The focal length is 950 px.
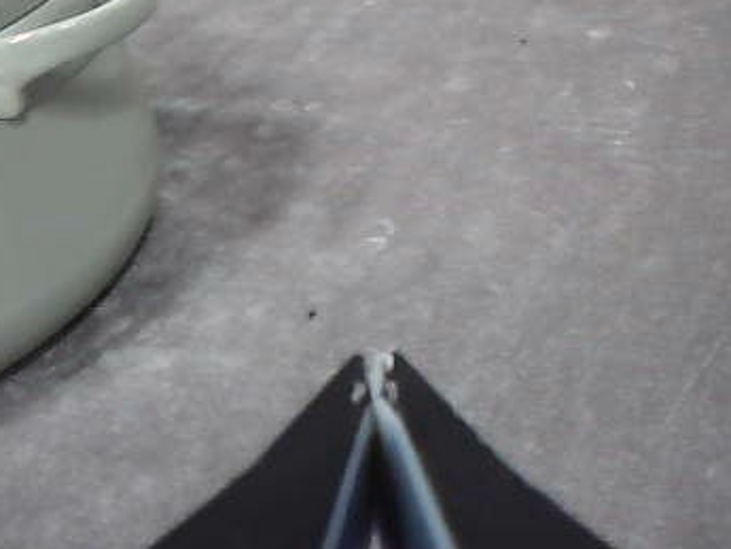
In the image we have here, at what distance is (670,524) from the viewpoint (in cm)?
25.6

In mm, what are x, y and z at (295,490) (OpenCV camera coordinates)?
(-7, 20, 92)

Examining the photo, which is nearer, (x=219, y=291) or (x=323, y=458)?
(x=323, y=458)

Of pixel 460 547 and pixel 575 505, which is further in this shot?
pixel 575 505

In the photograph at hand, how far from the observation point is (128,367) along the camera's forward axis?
33.8 cm

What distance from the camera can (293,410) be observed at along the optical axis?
310 millimetres

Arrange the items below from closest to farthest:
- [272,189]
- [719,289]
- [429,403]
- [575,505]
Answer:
1. [429,403]
2. [575,505]
3. [719,289]
4. [272,189]

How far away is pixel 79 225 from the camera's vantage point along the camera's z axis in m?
0.324

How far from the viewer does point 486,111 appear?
0.448m

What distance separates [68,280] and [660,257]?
207mm

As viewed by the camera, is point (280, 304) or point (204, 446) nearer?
point (204, 446)

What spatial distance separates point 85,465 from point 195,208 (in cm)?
14.3

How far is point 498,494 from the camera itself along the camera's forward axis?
0.303 ft

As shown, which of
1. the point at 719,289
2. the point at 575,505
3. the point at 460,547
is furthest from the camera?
the point at 719,289

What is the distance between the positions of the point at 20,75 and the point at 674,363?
0.217m

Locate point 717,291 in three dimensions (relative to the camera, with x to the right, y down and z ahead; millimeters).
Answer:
(119, 6, 324)

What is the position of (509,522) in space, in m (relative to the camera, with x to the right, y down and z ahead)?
(0.013, 0.022, 0.087)

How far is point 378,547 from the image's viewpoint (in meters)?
0.130

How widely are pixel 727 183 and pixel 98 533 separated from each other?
0.261 m

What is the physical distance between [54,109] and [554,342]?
17.8 centimetres

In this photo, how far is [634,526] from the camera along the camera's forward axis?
0.844 feet

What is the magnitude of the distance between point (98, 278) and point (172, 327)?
3.2 centimetres

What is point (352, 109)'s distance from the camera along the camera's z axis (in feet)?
1.542
